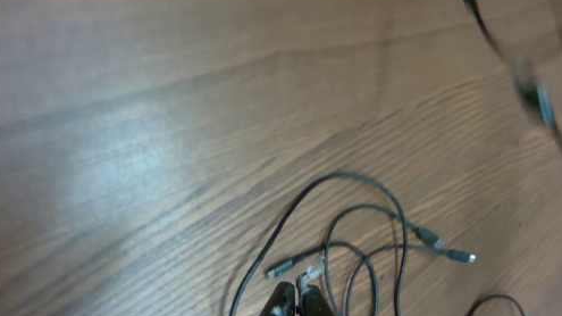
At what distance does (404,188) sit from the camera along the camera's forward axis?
44.9cm

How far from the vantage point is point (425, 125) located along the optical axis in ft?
1.578

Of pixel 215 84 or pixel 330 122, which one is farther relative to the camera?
pixel 330 122

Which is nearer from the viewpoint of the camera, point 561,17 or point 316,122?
point 316,122

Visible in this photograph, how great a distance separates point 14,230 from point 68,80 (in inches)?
4.59

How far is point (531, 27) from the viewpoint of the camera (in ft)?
2.139

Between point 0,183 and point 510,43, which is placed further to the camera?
point 510,43

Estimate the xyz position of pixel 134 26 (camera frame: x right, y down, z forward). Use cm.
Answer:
(-12.3, -11.1, 32.2)

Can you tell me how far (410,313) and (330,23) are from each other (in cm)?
35.6

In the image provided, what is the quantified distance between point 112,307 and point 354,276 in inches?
9.21

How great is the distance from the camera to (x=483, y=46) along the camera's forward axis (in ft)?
1.864

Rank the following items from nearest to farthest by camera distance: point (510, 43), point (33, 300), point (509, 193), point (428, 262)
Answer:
point (33, 300)
point (428, 262)
point (509, 193)
point (510, 43)

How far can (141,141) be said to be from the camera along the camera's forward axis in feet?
1.027

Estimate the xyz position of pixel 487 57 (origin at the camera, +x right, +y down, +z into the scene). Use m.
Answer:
(0.329, -0.159, 0.570)

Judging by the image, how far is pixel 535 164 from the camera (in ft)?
1.984

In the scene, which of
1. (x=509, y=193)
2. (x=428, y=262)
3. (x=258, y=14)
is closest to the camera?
(x=258, y=14)

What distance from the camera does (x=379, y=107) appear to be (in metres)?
0.445

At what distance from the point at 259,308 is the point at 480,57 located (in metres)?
0.497

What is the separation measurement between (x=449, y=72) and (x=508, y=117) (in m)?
0.153

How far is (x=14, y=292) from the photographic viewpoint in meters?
0.261

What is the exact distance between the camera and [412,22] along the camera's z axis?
494mm

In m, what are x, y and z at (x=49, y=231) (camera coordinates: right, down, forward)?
(-0.168, 0.054, 0.275)

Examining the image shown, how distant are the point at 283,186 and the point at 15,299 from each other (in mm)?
227
